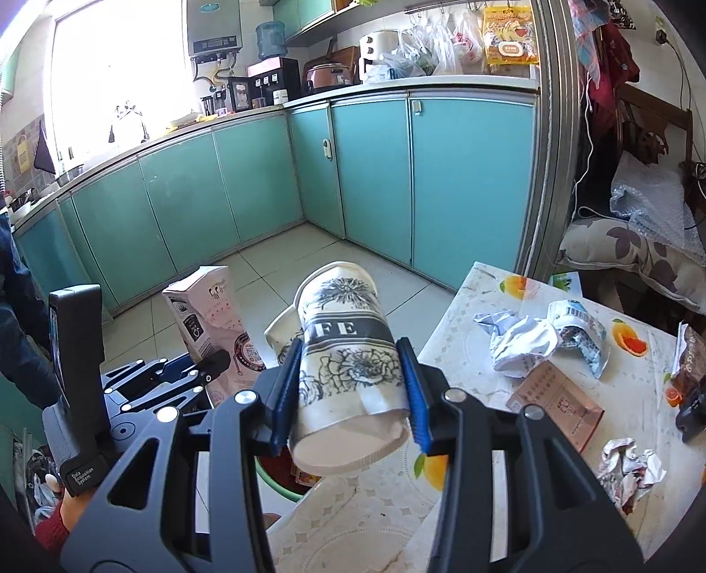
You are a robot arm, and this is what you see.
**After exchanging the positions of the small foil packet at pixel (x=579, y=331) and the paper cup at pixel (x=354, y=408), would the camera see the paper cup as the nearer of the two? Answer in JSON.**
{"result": "no"}

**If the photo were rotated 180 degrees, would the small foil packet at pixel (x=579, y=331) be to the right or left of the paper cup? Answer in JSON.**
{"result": "left"}

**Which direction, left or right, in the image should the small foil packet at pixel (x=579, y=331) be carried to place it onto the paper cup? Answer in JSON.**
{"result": "left"}

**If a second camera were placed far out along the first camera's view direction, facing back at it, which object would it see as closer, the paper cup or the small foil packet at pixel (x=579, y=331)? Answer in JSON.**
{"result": "the small foil packet"}

